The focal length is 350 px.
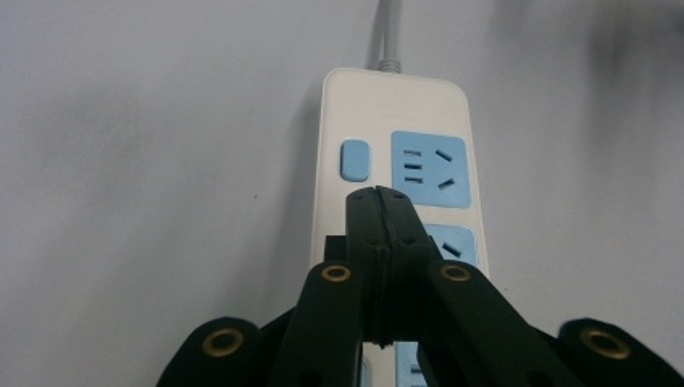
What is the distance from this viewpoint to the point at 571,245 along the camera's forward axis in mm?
179

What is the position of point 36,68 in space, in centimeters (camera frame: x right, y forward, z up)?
(-15.5, 17.6, 6.3)

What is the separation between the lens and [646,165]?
20.5cm

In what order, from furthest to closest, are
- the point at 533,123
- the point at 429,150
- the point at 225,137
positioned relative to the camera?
the point at 533,123
the point at 225,137
the point at 429,150

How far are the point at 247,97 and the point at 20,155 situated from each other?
0.106m

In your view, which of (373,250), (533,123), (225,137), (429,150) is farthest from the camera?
(533,123)

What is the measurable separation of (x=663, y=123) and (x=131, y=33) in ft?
1.059

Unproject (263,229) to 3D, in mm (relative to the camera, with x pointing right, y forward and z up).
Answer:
(-36, 161, -17)

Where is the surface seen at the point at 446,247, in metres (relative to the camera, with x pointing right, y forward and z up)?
(0.041, 0.140, -0.021)

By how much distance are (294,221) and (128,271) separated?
73 mm

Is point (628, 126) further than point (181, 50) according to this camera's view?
Yes

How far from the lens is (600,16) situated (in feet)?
0.816

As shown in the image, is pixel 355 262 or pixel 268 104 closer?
pixel 355 262

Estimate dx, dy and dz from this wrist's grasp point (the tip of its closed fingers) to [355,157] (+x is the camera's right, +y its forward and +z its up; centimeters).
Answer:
(-0.4, 3.4, 2.3)

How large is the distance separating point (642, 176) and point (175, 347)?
0.852 ft

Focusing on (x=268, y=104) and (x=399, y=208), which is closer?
(x=399, y=208)

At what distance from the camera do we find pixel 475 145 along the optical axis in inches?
7.63

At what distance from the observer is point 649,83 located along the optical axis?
23.1cm

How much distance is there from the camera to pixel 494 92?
0.210 m

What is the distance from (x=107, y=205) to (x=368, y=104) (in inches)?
4.97

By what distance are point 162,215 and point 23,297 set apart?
0.193 ft

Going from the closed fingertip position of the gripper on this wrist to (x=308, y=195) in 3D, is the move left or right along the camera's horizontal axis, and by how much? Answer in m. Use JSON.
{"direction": "left", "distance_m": 0.026}

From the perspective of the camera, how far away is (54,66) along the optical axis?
7.00 inches

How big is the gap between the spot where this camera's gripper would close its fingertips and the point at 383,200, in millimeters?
23

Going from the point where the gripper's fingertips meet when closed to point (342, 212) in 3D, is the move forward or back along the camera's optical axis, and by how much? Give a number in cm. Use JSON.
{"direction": "forward", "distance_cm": 2.5}

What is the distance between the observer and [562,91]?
218 mm

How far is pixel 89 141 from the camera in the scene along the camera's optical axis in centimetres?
16.6
